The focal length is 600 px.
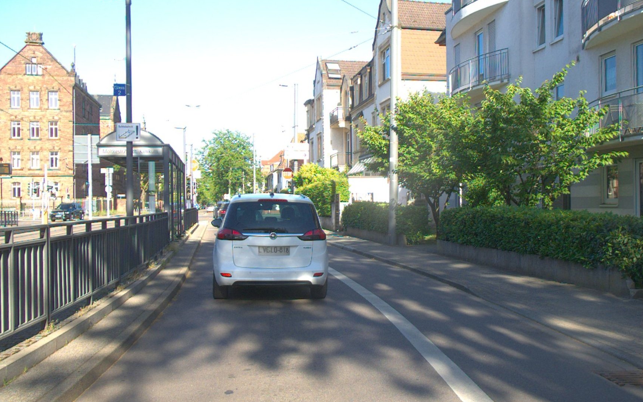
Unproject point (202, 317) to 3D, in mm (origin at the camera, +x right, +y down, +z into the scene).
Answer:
(-1575, 1474, 7987)

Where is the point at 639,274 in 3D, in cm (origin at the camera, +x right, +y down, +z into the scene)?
(490, 107, 918)

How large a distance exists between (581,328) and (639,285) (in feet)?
8.46

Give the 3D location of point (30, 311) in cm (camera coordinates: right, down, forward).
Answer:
(-259, 93, 540)

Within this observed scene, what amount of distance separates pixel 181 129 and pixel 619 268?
22229 millimetres

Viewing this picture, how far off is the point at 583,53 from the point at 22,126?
78393mm

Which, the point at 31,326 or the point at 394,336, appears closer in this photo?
the point at 31,326

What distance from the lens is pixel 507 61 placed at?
21.6 meters

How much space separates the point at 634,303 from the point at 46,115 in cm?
8352

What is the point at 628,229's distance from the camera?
9420 mm

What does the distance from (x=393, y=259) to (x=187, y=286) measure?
6558 mm

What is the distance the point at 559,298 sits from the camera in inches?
369

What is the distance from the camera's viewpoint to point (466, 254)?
15.0 metres

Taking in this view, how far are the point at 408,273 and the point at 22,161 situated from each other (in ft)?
258

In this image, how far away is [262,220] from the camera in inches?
344

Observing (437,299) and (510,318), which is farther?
(437,299)

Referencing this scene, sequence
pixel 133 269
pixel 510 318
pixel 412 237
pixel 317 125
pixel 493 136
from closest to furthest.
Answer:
1. pixel 510 318
2. pixel 133 269
3. pixel 493 136
4. pixel 412 237
5. pixel 317 125

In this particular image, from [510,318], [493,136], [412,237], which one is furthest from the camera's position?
[412,237]

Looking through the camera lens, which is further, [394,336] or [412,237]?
[412,237]

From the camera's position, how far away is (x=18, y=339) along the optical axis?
5354mm

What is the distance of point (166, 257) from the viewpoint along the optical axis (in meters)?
13.8

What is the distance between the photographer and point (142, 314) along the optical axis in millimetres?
7446

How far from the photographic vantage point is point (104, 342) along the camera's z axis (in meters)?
6.06
